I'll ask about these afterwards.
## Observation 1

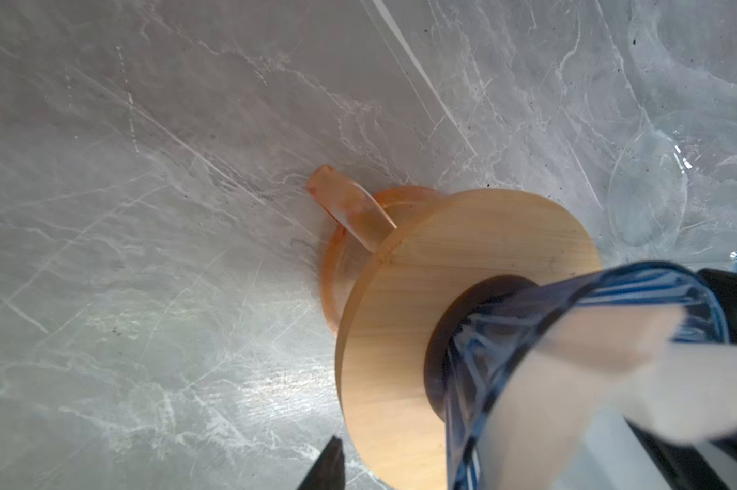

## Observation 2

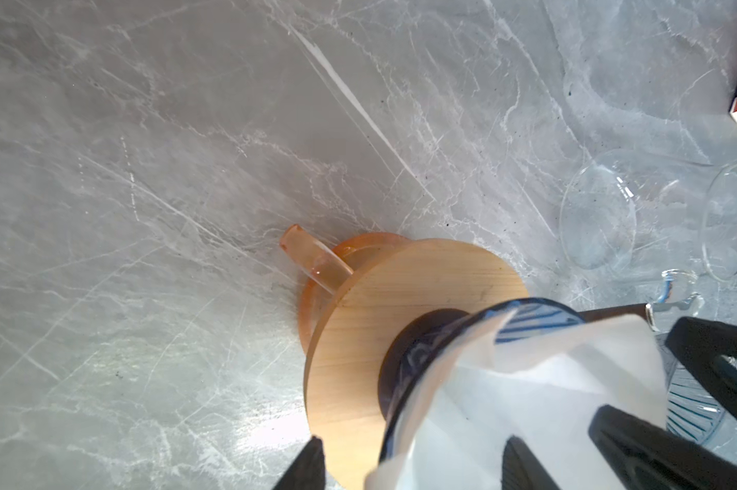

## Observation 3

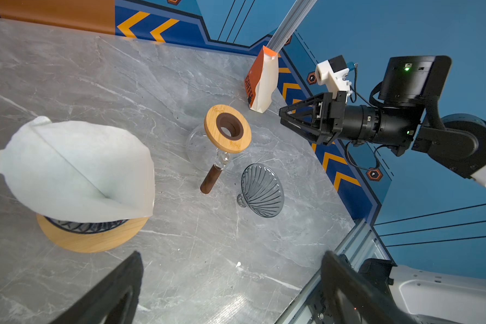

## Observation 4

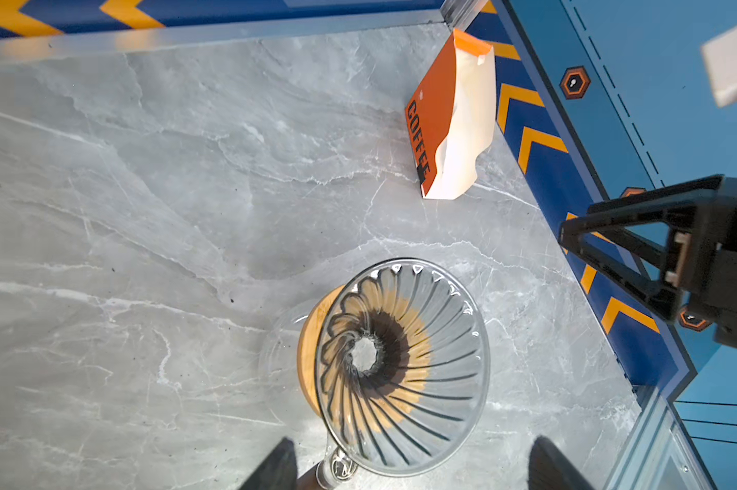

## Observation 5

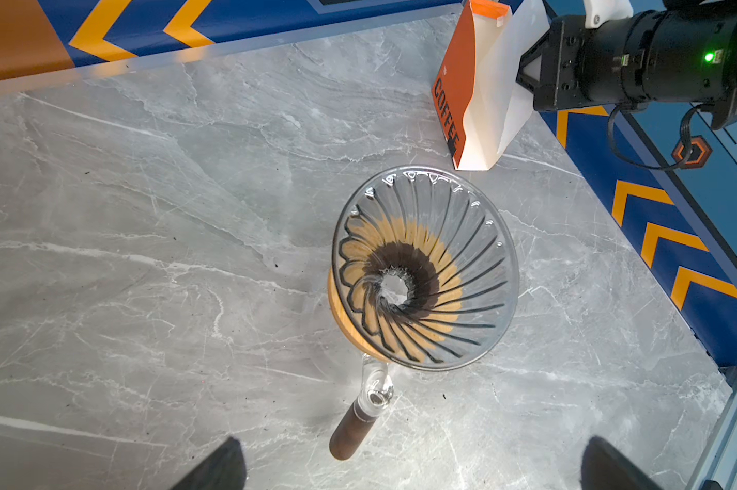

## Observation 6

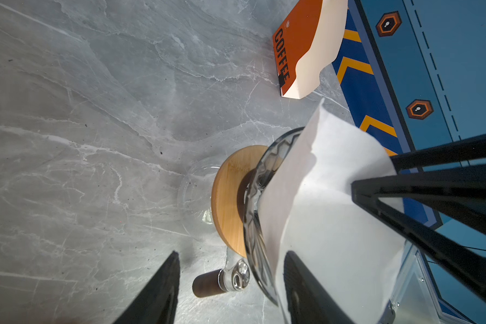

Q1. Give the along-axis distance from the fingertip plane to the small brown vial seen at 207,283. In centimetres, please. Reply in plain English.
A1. About 6.1 cm.

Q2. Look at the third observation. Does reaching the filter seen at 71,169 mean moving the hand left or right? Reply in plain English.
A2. Left, that's it.

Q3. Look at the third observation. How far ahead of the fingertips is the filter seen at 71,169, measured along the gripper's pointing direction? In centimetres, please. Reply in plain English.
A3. Roughly 10.7 cm ahead of the tips.

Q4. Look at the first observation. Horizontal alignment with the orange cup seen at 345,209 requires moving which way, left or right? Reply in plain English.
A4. I'd say left.

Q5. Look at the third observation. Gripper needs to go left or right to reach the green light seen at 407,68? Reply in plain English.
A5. Should be right.

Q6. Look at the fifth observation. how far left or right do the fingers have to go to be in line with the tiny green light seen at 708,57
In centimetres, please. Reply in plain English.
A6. 18.6 cm right, approximately.

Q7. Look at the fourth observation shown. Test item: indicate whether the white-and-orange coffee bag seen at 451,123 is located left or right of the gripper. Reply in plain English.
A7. The answer is right.

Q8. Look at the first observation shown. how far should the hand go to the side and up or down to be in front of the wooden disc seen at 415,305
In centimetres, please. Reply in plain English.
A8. The offset is 0.1 cm right and 2.2 cm up.

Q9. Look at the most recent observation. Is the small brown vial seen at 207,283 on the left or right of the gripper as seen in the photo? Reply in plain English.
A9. I'd say left.

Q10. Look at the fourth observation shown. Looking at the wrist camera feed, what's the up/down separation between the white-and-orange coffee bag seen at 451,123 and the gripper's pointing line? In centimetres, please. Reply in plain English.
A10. It's 4.1 cm up.

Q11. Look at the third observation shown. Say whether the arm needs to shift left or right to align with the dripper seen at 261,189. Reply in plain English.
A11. Right.

